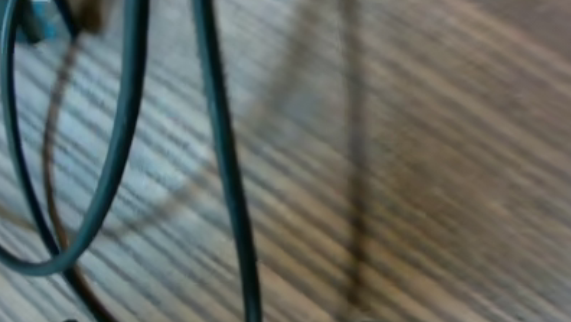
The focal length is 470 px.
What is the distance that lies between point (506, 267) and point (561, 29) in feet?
0.145

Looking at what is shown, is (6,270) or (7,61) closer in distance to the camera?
(7,61)

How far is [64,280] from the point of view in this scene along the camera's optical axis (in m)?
0.140

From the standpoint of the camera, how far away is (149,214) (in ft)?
0.402

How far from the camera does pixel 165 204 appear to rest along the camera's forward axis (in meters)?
0.120

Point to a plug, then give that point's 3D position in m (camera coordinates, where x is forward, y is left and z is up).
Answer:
(38, 13), at (0.115, 0.064, 0.038)

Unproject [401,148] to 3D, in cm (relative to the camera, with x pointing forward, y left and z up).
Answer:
(9.7, -2.3, 0.3)

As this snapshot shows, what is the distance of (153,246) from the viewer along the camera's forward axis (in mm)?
125

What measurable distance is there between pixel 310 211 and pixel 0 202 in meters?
0.105

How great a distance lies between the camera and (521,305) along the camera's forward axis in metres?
0.096

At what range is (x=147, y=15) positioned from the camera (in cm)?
10.9

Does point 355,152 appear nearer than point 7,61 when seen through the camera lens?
Yes

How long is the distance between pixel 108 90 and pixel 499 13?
0.290 ft

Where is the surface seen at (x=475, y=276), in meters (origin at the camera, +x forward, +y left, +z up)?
(0.098, -0.038, -0.023)

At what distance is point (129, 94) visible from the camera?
113 mm

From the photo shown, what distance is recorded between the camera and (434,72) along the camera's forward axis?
9.2 cm

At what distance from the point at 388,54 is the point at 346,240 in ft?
0.132
